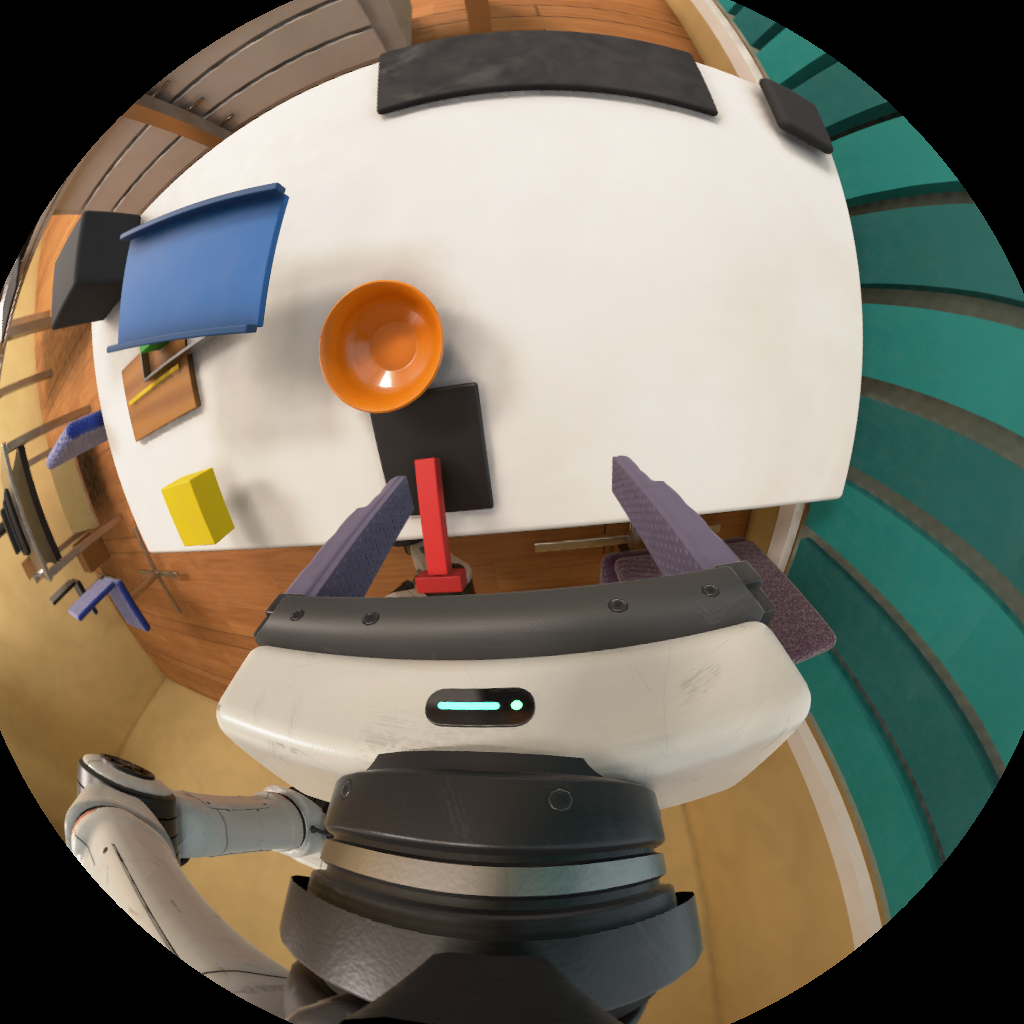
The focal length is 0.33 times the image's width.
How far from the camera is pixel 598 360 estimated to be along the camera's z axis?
0.305 metres

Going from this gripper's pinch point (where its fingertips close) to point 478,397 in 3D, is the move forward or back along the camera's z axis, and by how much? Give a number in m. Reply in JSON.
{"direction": "forward", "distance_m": 0.111}

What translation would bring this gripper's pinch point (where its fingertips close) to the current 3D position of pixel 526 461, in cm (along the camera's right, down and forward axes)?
(1.7, -3.6, 14.7)

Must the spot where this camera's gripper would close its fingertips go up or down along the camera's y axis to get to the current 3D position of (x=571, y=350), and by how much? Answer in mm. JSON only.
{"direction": "up", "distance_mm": 141}

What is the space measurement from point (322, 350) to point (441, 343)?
118mm

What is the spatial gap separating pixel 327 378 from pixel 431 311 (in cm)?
11.6

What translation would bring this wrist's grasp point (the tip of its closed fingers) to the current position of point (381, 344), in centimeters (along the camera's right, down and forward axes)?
(-13.0, -15.0, 8.4)

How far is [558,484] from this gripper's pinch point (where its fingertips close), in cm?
16.8

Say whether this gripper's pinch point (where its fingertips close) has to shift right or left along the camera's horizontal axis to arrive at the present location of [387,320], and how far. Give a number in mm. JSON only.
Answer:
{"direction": "left", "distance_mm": 122}

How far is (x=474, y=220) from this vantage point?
9.44 inches

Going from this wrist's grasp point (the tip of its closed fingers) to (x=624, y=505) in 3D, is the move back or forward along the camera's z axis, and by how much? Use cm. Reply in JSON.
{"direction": "back", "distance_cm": 2.7}

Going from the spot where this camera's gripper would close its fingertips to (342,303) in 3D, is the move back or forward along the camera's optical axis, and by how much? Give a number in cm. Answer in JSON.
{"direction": "forward", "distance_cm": 2.8}

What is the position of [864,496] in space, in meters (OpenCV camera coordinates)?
(0.765, -0.034, 0.438)

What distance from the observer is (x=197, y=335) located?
0.569ft

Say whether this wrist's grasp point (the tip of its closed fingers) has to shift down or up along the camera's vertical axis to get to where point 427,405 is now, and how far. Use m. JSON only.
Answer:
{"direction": "up", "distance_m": 0.089}

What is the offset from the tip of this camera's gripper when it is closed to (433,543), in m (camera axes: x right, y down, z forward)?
(-0.078, 0.050, 0.125)

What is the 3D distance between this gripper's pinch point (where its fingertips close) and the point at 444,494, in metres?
0.173

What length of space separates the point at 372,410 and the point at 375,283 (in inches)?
4.65

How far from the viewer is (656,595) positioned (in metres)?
0.072

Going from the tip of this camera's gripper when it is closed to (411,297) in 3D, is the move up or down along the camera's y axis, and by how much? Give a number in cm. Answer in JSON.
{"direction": "up", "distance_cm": 17.6}
